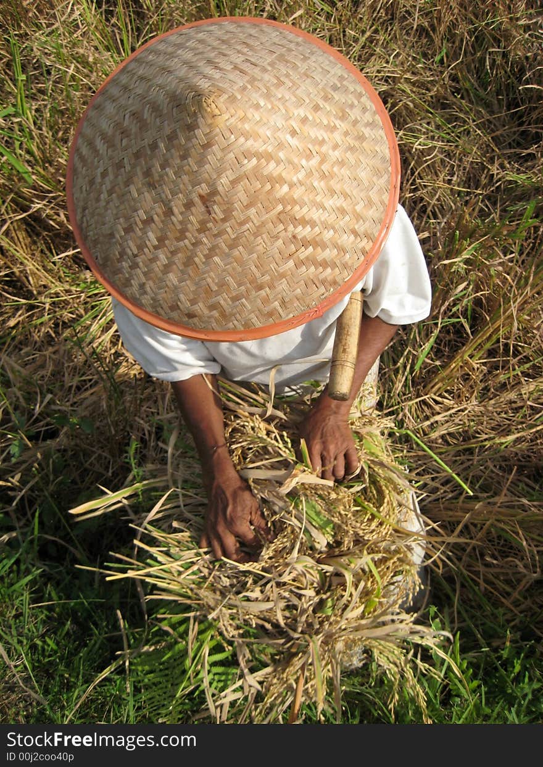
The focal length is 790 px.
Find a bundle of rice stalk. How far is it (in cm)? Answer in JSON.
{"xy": [293, 575], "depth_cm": 131.2}
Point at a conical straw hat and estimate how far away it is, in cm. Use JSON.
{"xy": [232, 179], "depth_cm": 96.4}
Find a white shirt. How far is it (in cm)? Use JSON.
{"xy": [298, 344], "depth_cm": 137.1}
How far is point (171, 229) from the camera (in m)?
0.992
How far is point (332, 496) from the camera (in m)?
1.347
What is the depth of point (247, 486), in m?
1.359
